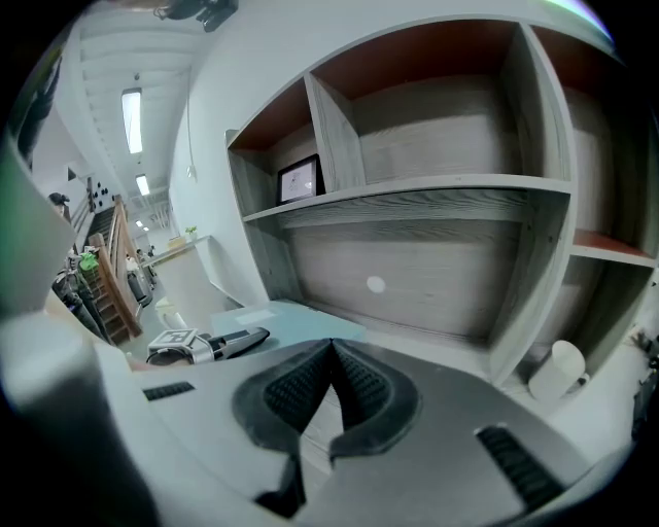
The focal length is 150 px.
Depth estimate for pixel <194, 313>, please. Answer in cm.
78.8
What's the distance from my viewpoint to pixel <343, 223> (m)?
0.378
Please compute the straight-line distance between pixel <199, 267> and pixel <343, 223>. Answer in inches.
38.3
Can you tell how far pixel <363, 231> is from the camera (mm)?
356
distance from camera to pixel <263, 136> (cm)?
32.8
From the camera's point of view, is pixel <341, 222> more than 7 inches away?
yep
